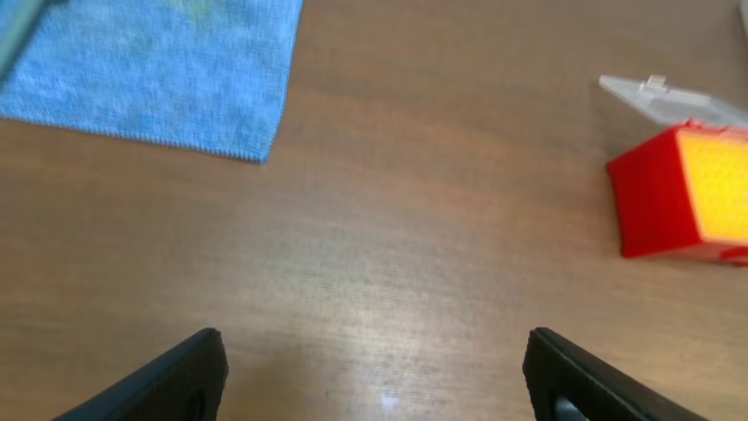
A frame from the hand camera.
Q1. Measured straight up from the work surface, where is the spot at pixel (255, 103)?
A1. 0 mm

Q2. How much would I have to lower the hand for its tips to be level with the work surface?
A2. 136 mm

